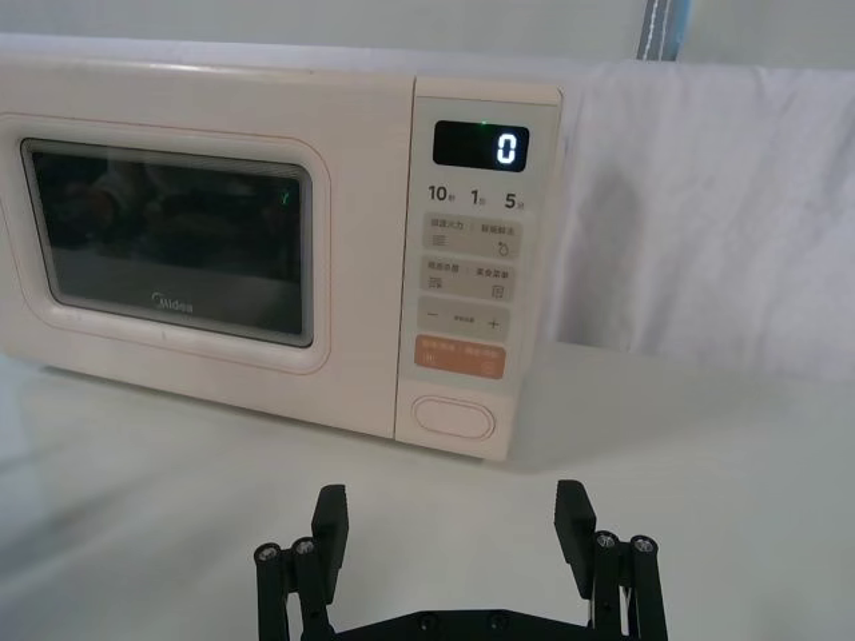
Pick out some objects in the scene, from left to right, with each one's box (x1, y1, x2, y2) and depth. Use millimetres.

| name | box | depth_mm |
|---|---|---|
| pink microwave oven | [0, 36, 565, 459] | 330 |
| white cloth curtain | [552, 63, 855, 379] | 595 |

